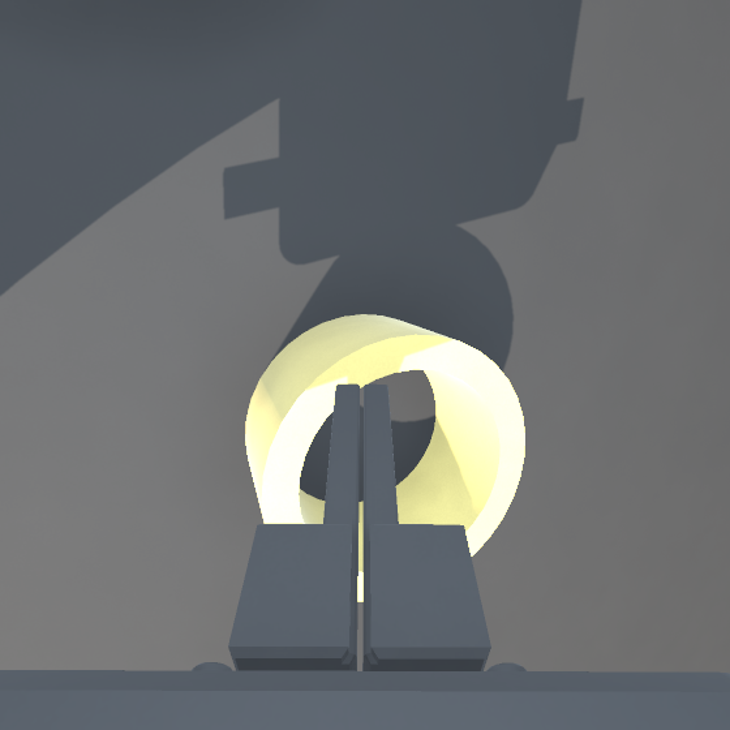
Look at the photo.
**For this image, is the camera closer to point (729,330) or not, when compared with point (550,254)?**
No.

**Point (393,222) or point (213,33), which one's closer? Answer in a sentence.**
Point (213,33) and point (393,222) differ in depth, and the closer of them is point (213,33).

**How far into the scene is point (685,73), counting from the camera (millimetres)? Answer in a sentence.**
The estimated depth of point (685,73) from the camera is 212 millimeters.

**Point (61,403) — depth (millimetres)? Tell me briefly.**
Point (61,403) lies at roughly 152 millimeters from the camera.

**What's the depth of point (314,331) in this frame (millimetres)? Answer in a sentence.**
As far as I can tell, point (314,331) is 171 millimeters from the camera.

